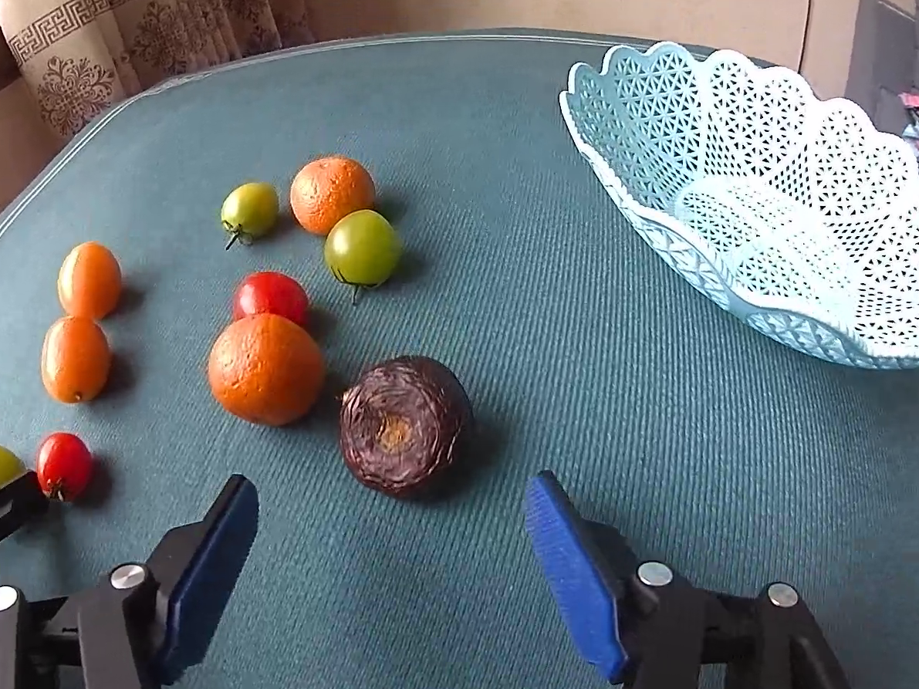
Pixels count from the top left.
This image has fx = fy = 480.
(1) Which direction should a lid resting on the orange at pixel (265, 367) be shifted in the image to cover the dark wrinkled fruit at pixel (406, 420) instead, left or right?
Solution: Right.
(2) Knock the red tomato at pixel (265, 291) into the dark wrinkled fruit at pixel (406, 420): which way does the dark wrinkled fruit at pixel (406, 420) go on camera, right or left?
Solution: Right.
